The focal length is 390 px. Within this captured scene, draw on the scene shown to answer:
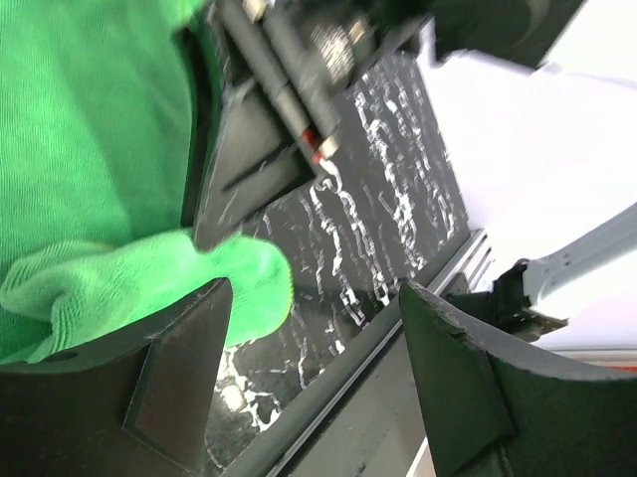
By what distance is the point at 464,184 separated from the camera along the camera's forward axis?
773 millimetres

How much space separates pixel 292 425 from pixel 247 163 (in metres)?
0.22

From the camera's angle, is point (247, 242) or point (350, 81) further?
point (247, 242)

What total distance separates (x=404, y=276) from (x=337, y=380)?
0.19m

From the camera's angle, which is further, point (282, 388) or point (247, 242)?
point (282, 388)

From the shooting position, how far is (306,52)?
0.20m

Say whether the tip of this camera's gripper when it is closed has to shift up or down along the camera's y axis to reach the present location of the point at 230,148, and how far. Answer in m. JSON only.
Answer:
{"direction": "up", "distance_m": 0.067}

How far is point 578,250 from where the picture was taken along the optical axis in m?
0.41

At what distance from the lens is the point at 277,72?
0.18 m

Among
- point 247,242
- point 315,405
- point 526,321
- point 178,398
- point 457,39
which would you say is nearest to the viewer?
point 178,398

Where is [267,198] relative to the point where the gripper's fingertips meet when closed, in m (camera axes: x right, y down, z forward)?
(-0.028, -0.044, 0.069)

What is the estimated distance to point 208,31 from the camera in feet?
0.56

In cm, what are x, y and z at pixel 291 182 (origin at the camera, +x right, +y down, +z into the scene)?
(-1.6, -3.4, 21.9)

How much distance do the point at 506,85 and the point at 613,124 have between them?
186 mm

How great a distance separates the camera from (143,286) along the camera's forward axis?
21.6 cm

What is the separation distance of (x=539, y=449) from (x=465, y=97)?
0.79 m

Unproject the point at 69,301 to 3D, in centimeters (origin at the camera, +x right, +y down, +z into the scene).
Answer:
(-12.4, 2.9, 19.0)

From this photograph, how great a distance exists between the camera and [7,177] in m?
0.20

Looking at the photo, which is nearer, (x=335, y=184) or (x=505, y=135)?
(x=335, y=184)

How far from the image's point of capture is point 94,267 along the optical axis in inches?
8.00

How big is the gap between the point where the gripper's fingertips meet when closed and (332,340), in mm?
236

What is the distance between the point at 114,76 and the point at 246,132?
122mm

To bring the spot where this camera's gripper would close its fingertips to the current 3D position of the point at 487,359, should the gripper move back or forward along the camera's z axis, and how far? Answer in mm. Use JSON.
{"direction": "back", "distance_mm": 70}

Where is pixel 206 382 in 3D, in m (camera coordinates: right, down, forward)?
(-0.035, 0.044, 0.120)

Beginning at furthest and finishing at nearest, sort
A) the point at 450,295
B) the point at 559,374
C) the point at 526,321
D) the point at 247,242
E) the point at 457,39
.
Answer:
the point at 450,295, the point at 526,321, the point at 247,242, the point at 457,39, the point at 559,374

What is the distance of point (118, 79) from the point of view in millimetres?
254
